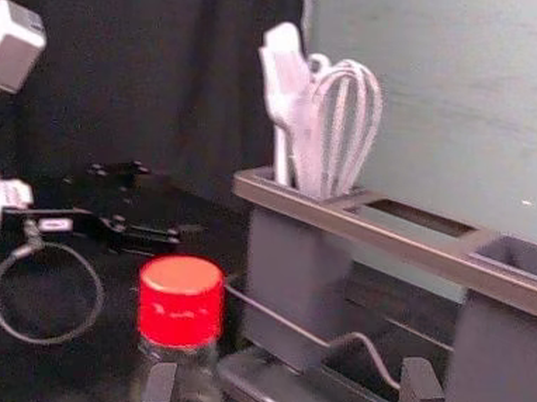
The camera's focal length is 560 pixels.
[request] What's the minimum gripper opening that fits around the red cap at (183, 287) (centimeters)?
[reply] Roughly 2.8 cm.
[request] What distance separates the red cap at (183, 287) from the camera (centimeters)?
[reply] About 18.9 cm.
